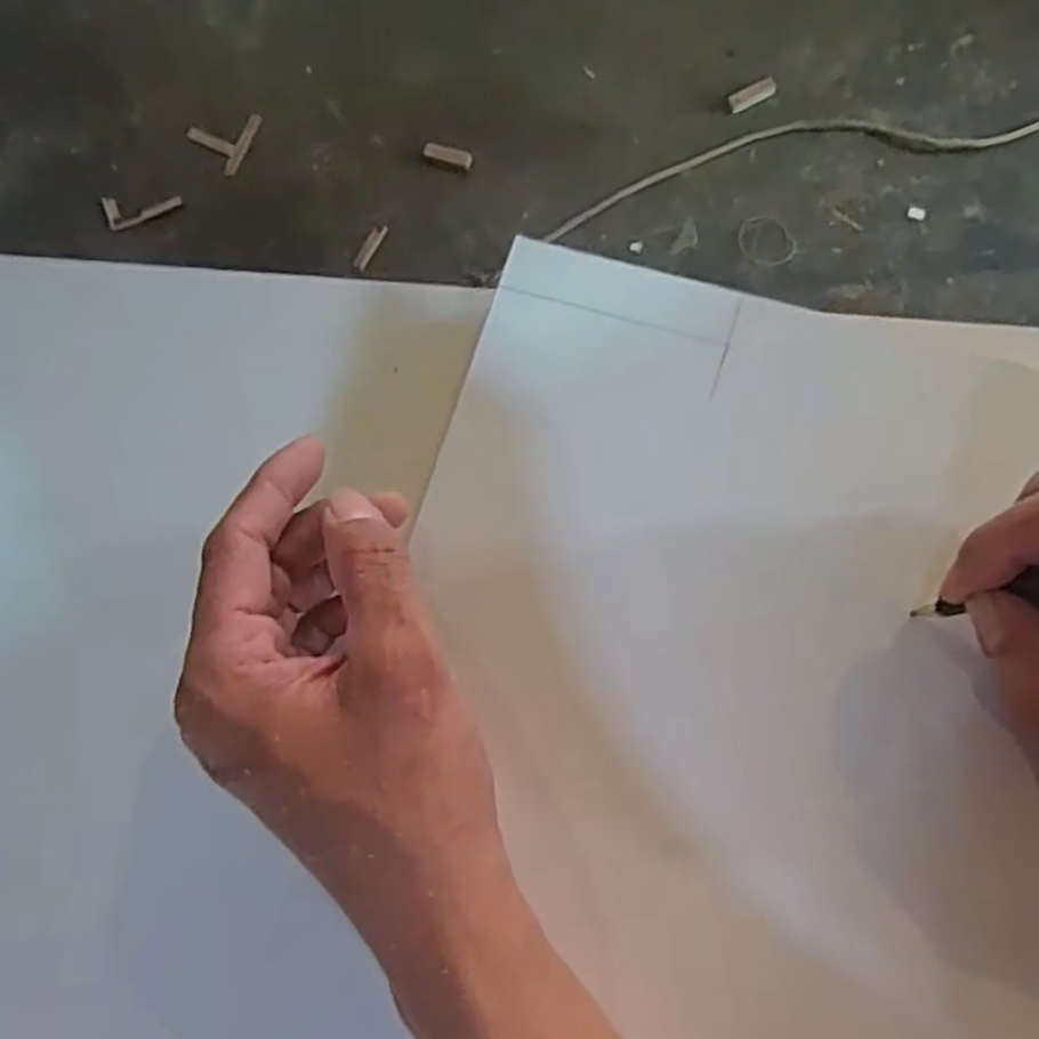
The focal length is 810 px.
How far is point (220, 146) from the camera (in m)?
1.253
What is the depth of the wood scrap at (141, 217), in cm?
125.2
